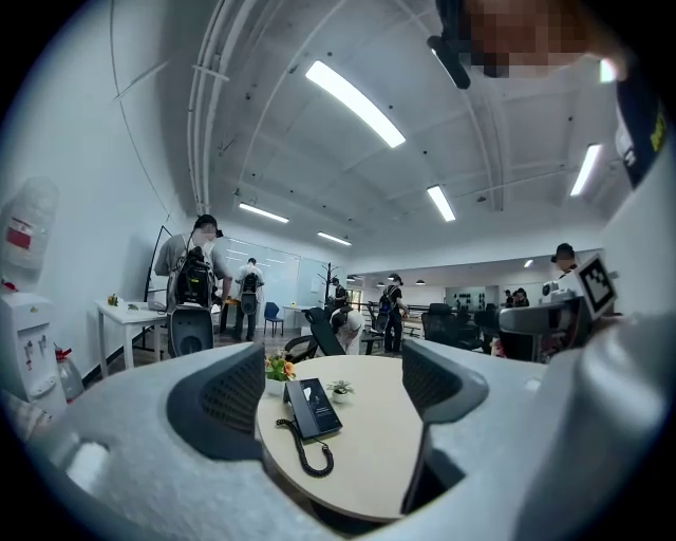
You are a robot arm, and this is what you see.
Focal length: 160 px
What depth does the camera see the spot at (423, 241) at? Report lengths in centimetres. 450.6 cm or so.
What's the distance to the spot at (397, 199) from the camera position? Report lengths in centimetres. It's roughly 383.8 cm from the lens.
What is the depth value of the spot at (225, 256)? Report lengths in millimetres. 3797 mm from the camera.
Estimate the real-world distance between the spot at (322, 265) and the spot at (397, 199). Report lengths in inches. Looks like 133.2 in.
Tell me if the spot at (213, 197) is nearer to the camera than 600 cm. yes
